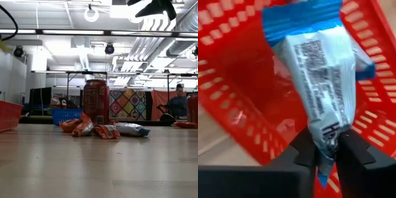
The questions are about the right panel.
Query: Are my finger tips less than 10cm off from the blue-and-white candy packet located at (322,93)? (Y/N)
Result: Y
